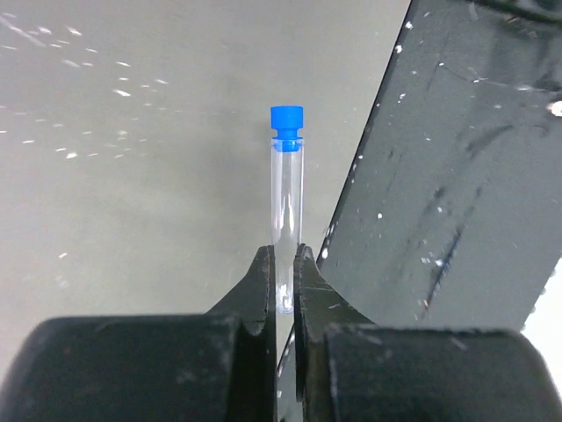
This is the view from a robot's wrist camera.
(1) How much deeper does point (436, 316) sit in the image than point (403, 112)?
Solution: 0.024 meters
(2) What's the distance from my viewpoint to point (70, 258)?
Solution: 0.184 meters
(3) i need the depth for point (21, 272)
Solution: 0.187 meters
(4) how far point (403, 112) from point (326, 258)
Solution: 0.081 meters
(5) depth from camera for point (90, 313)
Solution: 0.193 meters
